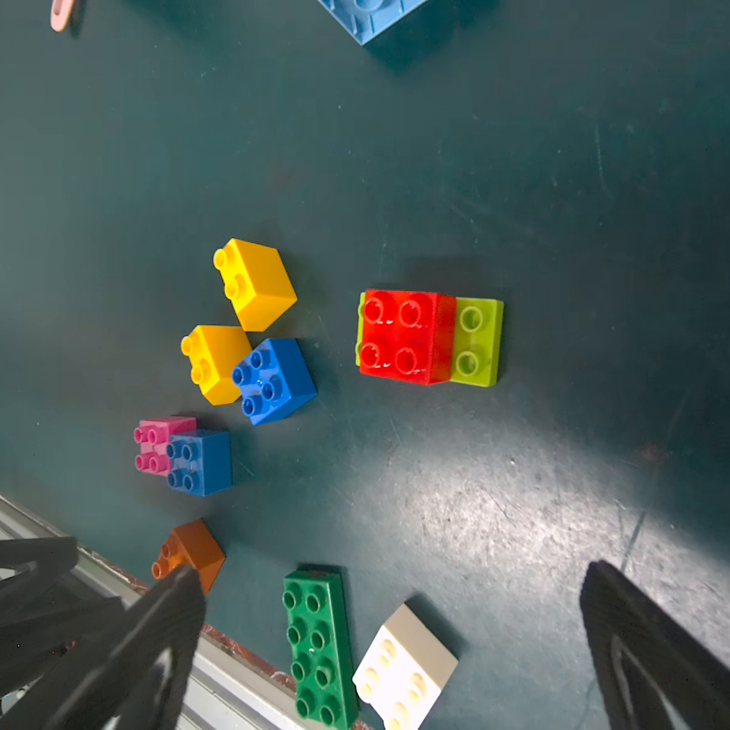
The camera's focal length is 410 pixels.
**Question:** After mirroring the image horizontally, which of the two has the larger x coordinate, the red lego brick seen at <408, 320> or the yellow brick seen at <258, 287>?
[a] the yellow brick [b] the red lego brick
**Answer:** a

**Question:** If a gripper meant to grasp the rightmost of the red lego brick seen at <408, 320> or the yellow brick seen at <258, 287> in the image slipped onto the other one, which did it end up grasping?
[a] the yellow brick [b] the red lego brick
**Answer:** a

